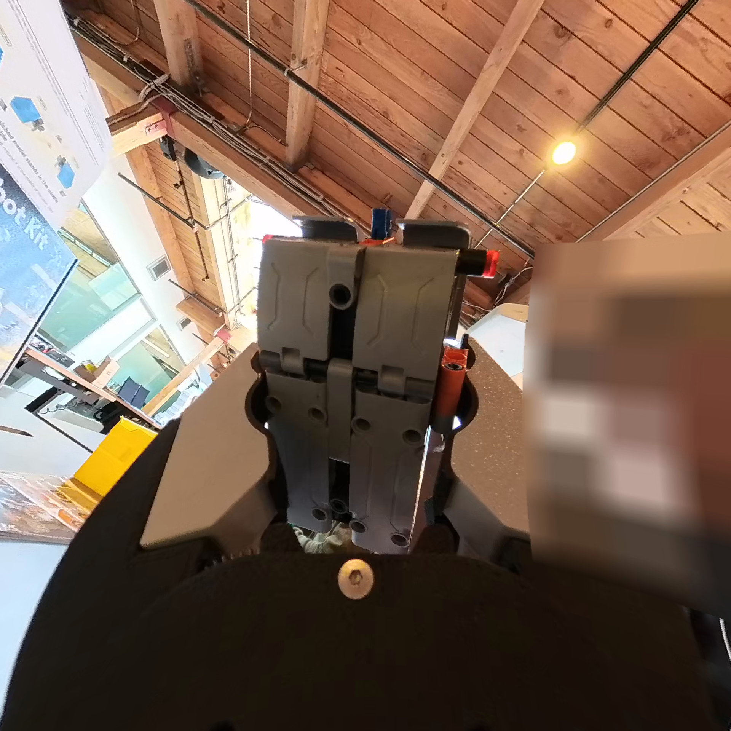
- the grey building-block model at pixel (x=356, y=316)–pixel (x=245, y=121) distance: 3.94 m
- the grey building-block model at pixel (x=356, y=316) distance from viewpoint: 0.09 m
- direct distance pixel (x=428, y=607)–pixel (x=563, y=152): 2.58 m
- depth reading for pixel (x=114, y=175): 4.09 m
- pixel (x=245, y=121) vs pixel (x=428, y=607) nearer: pixel (x=428, y=607)
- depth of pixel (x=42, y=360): 1.91 m
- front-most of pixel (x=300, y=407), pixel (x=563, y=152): pixel (x=300, y=407)
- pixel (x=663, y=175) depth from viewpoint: 1.86 m
